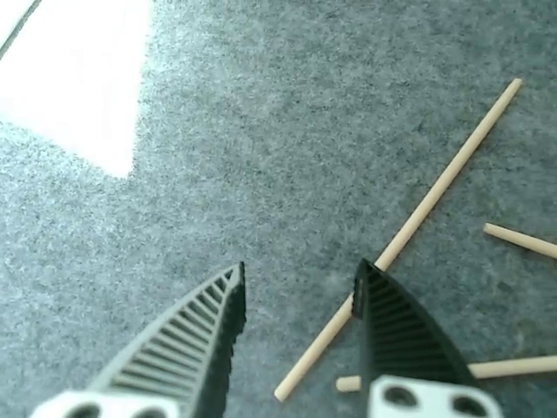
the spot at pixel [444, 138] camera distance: 19.9 centimeters
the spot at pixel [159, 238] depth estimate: 19.6 centimeters
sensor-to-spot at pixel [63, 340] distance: 18.5 centimeters
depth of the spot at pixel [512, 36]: 21.5 centimeters
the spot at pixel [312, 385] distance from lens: 17.1 centimeters
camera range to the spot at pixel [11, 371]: 18.3 centimeters
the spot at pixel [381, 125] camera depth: 20.4 centimeters
